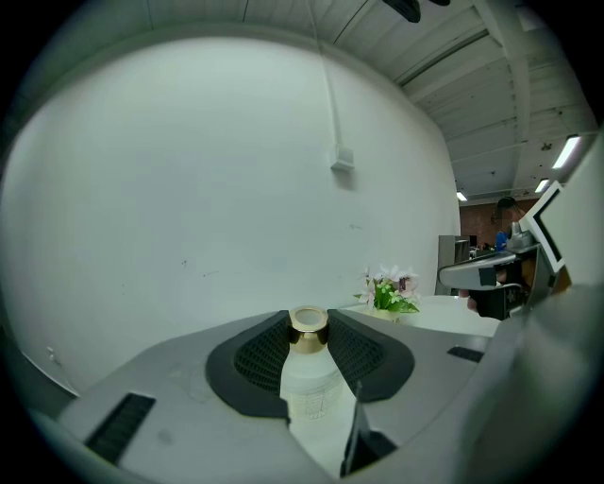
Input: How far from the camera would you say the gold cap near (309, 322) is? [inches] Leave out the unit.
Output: 3.9
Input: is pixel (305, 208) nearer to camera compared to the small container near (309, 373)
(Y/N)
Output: N.
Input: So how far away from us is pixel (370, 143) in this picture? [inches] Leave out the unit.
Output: 22.9
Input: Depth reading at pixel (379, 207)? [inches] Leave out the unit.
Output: 23.3
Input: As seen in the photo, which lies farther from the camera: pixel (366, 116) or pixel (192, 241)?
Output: pixel (366, 116)
